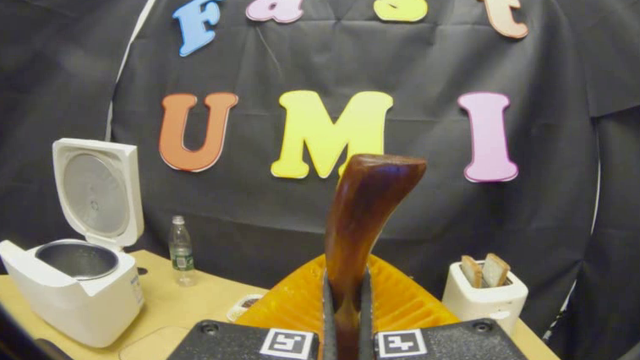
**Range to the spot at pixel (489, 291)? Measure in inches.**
That's 14.2 in.

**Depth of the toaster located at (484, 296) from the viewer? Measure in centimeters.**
35.4 cm, roughly.

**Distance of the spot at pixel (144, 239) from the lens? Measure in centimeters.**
Roughly 86.5 cm from the viewpoint.

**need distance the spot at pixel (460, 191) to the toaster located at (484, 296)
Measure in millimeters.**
Straight line: 397 mm.

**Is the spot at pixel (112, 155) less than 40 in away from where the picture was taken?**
Yes

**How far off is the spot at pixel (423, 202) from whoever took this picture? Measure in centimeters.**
Roughly 70.4 cm.

